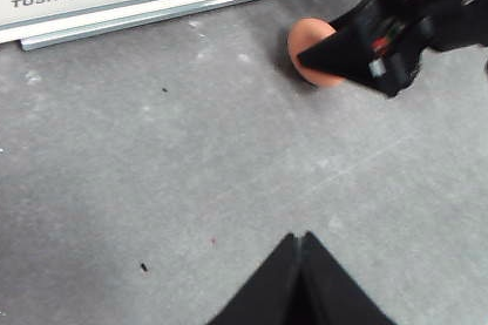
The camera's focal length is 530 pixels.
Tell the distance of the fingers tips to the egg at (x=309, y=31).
30.3 cm
